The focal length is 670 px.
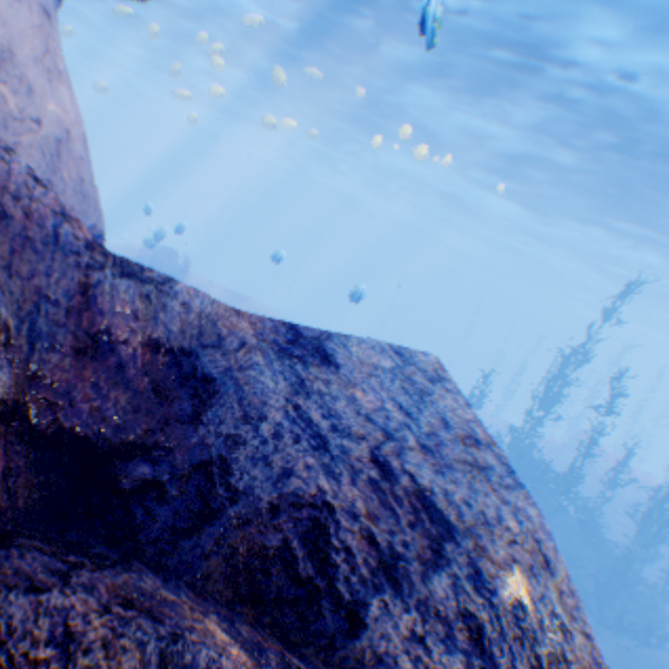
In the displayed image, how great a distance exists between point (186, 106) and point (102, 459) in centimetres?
5720

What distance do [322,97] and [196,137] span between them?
45855 millimetres

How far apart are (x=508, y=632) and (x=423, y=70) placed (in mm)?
24010

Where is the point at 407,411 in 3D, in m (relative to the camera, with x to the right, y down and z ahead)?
(0.31, 0.37, 3.11)

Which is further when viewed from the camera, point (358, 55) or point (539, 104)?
point (358, 55)

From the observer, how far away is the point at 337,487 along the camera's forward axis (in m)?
2.49

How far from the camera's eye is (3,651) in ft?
4.84

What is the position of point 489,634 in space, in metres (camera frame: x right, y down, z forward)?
(0.50, 1.00, 2.22)

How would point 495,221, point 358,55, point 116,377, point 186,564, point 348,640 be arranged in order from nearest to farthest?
point 348,640 < point 186,564 < point 116,377 < point 358,55 < point 495,221

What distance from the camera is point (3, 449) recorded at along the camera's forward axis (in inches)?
85.4

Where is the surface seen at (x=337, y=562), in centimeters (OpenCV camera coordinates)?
(0, 79, 224)

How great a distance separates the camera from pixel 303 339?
10.9 ft

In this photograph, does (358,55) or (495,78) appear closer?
(495,78)

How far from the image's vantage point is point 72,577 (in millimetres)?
1834

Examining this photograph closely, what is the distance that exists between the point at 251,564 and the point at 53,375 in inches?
45.2

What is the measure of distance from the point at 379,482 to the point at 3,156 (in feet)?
7.05

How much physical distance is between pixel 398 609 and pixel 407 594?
0.07 meters

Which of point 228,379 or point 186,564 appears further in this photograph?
point 228,379

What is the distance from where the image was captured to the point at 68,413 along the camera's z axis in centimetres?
263

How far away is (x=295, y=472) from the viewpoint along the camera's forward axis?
250cm

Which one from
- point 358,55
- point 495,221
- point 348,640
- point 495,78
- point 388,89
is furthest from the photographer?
point 495,221

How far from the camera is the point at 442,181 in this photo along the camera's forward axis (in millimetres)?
41759

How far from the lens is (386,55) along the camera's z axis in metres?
24.3
